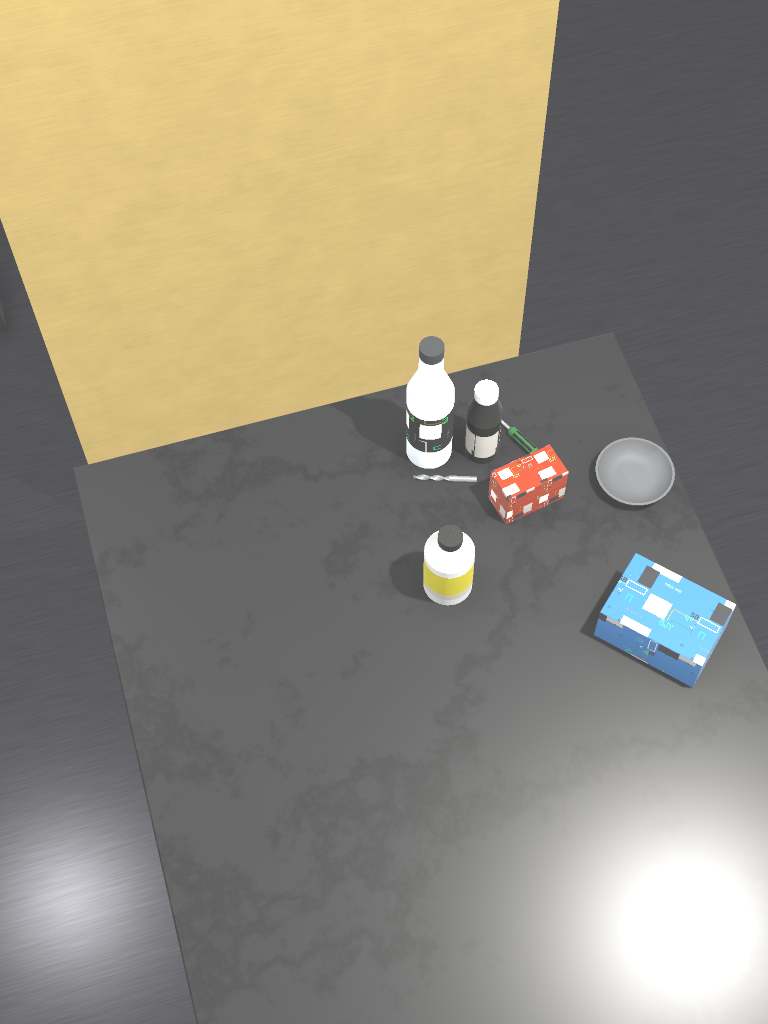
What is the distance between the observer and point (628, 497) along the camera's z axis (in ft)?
6.265

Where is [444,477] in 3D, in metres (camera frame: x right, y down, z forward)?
(0.079, -0.045, 1.926)

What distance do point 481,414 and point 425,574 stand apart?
0.214 meters

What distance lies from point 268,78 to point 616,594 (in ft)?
2.612

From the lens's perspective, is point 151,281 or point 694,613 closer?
point 694,613

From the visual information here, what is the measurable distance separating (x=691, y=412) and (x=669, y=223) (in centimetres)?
47.1

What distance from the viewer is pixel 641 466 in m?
1.933

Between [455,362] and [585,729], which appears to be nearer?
[585,729]

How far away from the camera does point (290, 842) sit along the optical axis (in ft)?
5.568

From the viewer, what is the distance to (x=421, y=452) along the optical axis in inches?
75.14

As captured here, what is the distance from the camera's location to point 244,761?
1.746 metres

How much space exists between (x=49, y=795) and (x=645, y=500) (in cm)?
118.7

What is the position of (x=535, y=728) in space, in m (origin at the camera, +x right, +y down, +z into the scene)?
(0.180, 0.257, 1.762)

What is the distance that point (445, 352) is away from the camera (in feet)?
8.405

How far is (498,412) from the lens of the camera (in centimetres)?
185.6

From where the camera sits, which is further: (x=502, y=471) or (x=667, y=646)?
(x=502, y=471)

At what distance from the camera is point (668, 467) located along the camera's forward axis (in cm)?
191.6
